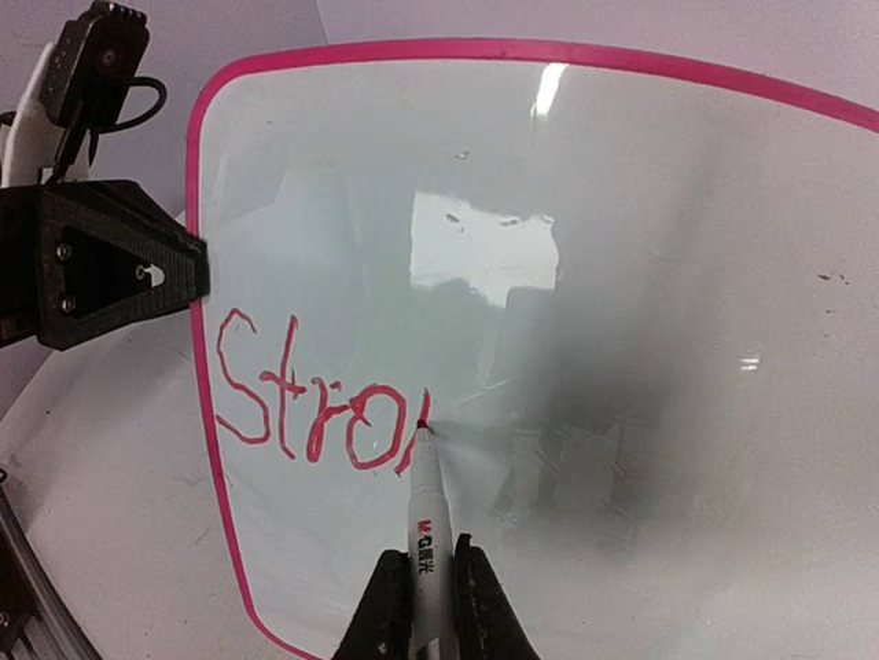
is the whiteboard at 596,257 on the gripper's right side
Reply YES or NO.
YES

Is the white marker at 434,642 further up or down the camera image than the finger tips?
down

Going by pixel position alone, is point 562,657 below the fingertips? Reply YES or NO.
YES

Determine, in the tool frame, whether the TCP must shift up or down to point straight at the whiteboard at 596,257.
up

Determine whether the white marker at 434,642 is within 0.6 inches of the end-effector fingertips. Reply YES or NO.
NO

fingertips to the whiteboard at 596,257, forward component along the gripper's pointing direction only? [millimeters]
53

